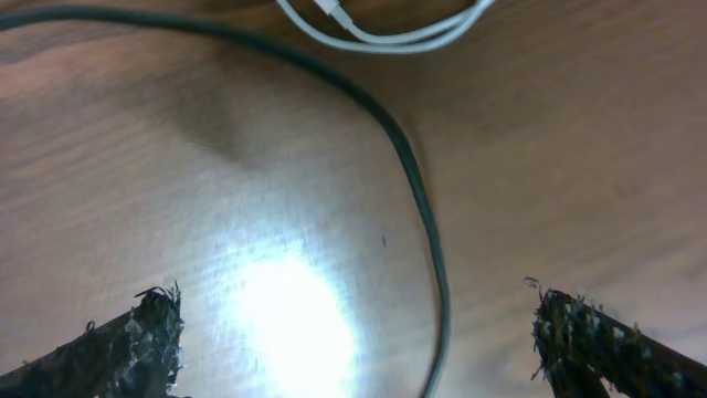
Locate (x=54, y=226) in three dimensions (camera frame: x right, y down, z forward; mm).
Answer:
(-129, 12, 155)

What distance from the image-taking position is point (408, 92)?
158 mm

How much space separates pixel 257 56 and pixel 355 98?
4.4cm

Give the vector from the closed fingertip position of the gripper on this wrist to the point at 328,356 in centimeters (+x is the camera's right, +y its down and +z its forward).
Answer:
(-1.1, 4.9, 9.5)

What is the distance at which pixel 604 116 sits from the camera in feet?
0.565

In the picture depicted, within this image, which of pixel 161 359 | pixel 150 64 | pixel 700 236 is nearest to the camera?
pixel 161 359

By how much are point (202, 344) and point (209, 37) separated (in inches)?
5.66

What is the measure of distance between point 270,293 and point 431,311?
8.4cm

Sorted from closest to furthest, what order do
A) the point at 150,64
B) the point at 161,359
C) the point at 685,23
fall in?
the point at 161,359 → the point at 150,64 → the point at 685,23

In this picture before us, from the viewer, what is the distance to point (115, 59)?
0.141m

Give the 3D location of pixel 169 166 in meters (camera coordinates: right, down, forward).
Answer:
(-0.078, -0.013, 0.154)

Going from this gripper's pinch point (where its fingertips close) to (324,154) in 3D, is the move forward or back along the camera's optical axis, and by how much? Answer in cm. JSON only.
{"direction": "forward", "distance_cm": 6.6}

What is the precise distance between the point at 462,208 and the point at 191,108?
131mm

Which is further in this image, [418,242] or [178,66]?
[418,242]

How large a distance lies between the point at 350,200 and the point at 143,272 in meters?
0.102

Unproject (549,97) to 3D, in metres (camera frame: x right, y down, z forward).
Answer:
(0.093, -0.047, 0.166)

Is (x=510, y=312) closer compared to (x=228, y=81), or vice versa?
(x=228, y=81)

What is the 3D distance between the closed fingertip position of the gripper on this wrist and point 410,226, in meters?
0.088

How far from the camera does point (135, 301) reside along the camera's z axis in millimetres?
169

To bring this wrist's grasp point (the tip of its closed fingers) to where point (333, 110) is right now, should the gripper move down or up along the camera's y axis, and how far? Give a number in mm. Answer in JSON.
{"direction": "up", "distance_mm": 73}

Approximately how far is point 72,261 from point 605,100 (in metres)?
0.259

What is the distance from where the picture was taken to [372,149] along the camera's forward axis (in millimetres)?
163

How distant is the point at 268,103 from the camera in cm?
15.2

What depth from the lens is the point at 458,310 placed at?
7.52 inches

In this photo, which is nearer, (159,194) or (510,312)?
(159,194)

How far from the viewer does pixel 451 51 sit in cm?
15.6

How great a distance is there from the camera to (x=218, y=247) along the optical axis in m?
0.166
